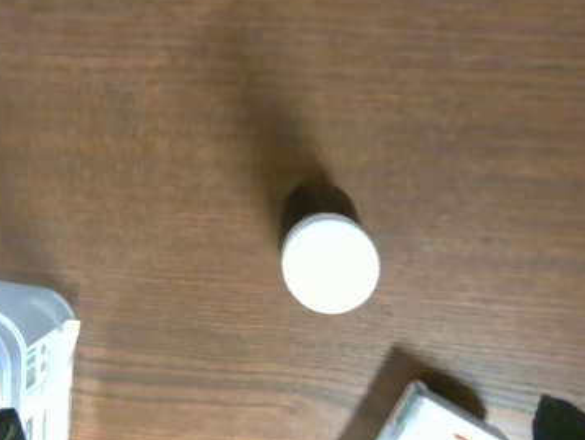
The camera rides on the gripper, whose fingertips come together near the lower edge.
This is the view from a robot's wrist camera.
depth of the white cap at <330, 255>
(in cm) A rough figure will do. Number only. 17
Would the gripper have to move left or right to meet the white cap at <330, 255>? right
